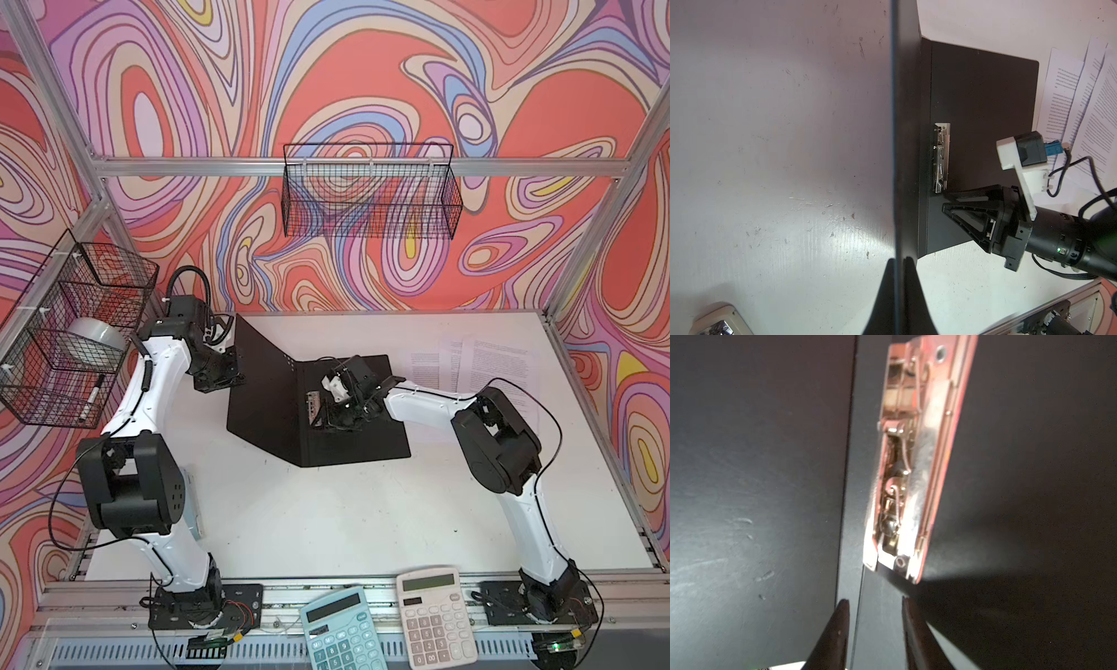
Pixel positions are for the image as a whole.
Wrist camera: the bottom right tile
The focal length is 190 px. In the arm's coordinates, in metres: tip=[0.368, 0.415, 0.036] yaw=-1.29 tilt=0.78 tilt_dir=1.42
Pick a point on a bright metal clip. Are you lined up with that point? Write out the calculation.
Bright metal clip: pixel (914, 465)
Spot straight below the gripper: (894, 589)
Gap right in the picture ≈ 0.012 m
Gap up in the picture ≈ 0.066 m
Picture right, in the arm's axes = (cos(yaw), sin(yaw)) = (cos(-1.29), sin(-1.29)) = (0.277, -0.961)
Picture up, in the arm's axes = (-sin(yaw), cos(yaw)) = (0.961, 0.277)
Move = gap right · picture right + gap up · picture up = 0.012 · (0.277, -0.961) + 0.066 · (0.961, 0.277) = (0.067, 0.007) m
New position = tip + move = (0.368, 0.415) + (0.067, 0.007) = (0.435, 0.422) m
Length of the move = √(0.067² + 0.007²) = 0.067 m
Lined up (within 0.02 m)? 0.067 ≥ 0.02, so no
